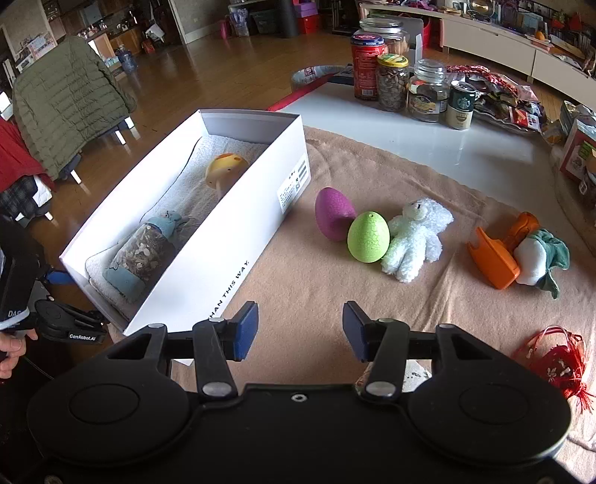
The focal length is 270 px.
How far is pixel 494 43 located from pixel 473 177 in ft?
6.178

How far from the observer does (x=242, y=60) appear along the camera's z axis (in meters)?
1.963

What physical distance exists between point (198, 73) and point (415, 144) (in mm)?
2246

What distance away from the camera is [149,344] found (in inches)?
2.87

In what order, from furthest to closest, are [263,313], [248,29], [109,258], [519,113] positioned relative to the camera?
[248,29]
[519,113]
[109,258]
[263,313]

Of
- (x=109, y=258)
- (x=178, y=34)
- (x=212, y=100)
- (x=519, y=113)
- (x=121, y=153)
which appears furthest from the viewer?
(x=178, y=34)

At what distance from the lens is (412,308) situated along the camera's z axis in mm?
290

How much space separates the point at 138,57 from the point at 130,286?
18.507 feet

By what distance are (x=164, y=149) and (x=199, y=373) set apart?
0.427 m

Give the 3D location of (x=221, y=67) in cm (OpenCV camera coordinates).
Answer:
(-66.3, -146.5, 192.5)

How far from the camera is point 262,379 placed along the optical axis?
270 mm

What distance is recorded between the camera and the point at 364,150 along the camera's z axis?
1.529 ft

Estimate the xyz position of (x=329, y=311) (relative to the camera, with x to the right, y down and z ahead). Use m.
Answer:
(0.032, 0.077, 0.305)

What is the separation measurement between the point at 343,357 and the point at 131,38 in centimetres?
616.5

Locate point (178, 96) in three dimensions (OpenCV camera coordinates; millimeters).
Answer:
(-879, -1063, 1677)

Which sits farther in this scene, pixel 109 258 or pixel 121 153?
pixel 121 153

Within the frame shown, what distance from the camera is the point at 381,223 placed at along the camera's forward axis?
292mm

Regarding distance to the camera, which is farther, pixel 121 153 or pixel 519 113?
pixel 121 153

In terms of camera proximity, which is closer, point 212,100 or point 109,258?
point 109,258

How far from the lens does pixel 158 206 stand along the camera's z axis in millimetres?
402

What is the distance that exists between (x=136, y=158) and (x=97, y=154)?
1.747 ft

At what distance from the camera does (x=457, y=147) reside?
44.6cm

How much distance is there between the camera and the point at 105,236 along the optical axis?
32.8cm
